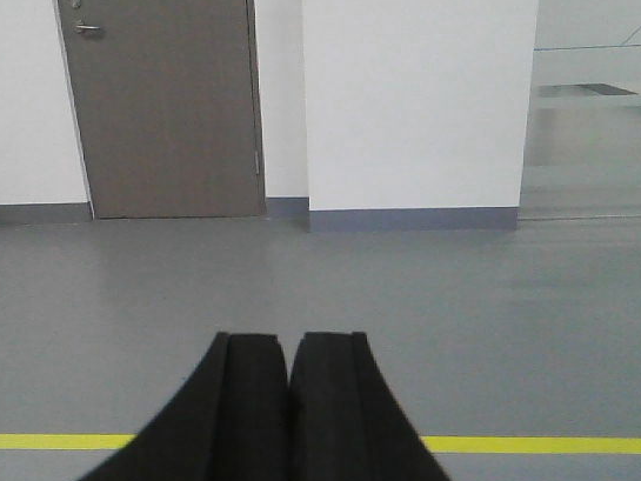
[request] Checking: how far is point (338, 145) from my camera right now?
[reply] roughly 2.60 m
[request] Depth reading at point (616, 71)?
[reply] roughly 2.59 m
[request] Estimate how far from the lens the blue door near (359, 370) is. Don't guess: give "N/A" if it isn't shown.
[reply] N/A
[request] need distance point (379, 14) to the white wall block near (419, 86)
Don't guess: give "N/A" if it isn't shown.
[reply] roughly 0.34 m
[request] Now find how far the grey-brown door near (160, 92) is from point (97, 32). Don't guess: give "N/A" if it isn't shown.
[reply] roughly 0.39 m
